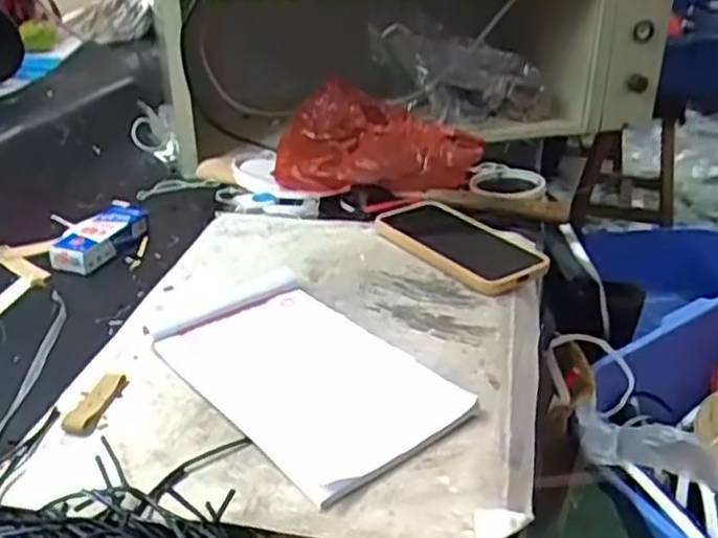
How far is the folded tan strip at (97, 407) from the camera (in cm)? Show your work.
Endpoints: (123, 374), (68, 434)
Real size ~ 5.3 cm
Size in the image = sqrt((123 - 68)**2 + (434 - 374)**2) = 81 px
Focal length ~ 760 px
Depth = focal length * real size / size in the image = 760 * 5.3 / 81 = 49.7 cm
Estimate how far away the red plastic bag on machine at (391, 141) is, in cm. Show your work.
Endpoints: (293, 114), (464, 185)
Real size ~ 23.6 cm
Size in the image = sqrt((464 - 293)**2 + (185 - 114)**2) = 185 px
Depth = focal length * real size / size in the image = 760 * 23.6 / 185 = 97.0 cm
